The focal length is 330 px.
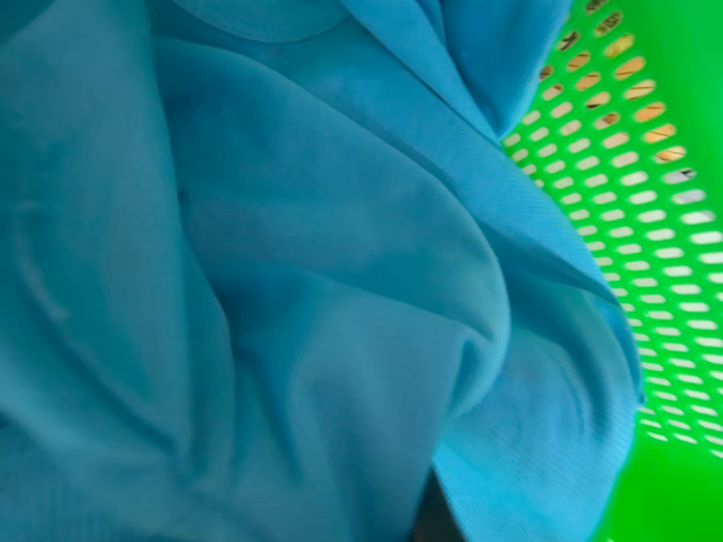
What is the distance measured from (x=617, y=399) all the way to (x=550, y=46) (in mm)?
101

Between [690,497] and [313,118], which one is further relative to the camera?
[690,497]

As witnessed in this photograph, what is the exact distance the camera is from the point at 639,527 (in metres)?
0.164

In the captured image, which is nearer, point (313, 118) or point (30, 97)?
point (30, 97)

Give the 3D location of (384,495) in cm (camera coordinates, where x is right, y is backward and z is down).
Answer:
(0.5, -6.6, 4.1)

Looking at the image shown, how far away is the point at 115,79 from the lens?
84 mm

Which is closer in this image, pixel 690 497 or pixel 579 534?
pixel 579 534

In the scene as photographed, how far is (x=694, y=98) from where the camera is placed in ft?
0.284

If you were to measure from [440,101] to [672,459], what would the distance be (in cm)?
18.9

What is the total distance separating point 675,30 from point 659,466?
7.10 inches

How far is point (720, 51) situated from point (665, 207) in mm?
44

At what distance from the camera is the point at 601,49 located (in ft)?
0.320

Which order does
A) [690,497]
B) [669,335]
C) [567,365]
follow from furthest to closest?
[690,497]
[669,335]
[567,365]

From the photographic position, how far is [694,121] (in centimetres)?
8.9

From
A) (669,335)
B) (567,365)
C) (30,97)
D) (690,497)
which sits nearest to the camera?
(30,97)

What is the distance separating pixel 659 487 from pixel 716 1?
0.636 feet

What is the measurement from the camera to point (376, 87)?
11.7 cm

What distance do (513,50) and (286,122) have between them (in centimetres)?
7.6

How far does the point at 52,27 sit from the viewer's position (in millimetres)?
79

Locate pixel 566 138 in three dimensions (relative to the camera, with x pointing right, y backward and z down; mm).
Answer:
(80, -122, -48)

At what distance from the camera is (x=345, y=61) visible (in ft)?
0.389

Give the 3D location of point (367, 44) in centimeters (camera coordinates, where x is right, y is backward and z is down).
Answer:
(0.2, -12.0, -8.0)

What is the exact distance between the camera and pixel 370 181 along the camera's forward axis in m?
0.102
